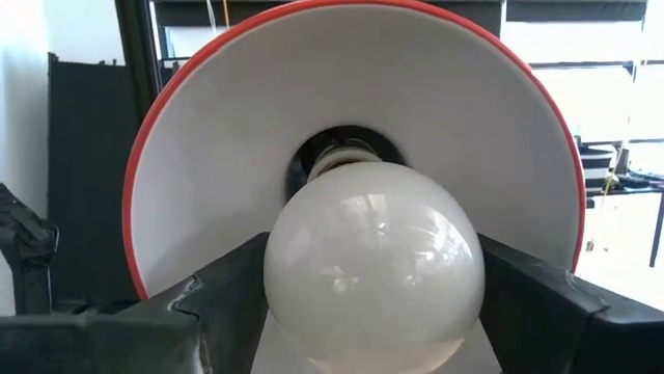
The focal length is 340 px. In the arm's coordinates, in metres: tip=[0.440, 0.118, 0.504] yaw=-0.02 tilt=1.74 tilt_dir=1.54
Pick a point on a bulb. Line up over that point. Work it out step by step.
Bulb: at (374, 272)
Spot straight below the gripper: (370, 244)
Error right in the image ≈ -0.002 m
Error up in the image ≈ -0.035 m
Image right, in the arm's axes = (cos(yaw), sin(yaw)) = (cos(-0.02), sin(-0.02)) = (1.000, -0.020)
Image up, in the arm's axes = (-sin(yaw), cos(yaw)) = (0.020, 1.000)
Move = error right × image right + error up × image up = -0.002 × (1.000, -0.020) + (-0.035) × (0.020, 1.000) = (-0.003, -0.035) m
New position = tip + move = (0.440, 0.118) + (-0.003, -0.035) = (0.437, 0.083) m
Distance to move = √((-0.003)² + (-0.035)²) = 0.035 m
Lined up already (within 0.02 m)? 0.035 ≥ 0.02, so no
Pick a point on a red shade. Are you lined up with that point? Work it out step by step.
Red shade: at (353, 135)
Spot straight below the gripper: (370, 244)
Error right in the image ≈ -0.004 m
Error up in the image ≈ 0.023 m
Image right, in the arm's axes = (cos(yaw), sin(yaw)) = (cos(-0.02), sin(-0.02)) = (1.000, -0.020)
Image up, in the arm's axes = (-sin(yaw), cos(yaw)) = (0.020, 1.000)
Move = error right × image right + error up × image up = -0.004 × (1.000, -0.020) + 0.023 × (0.020, 1.000) = (-0.004, 0.023) m
New position = tip + move = (0.440, 0.118) + (-0.004, 0.023) = (0.436, 0.141) m
Distance to move = √((-0.004)² + 0.023²) = 0.023 m
Lined up (within 0.02 m)? 0.023 ≥ 0.02, so no
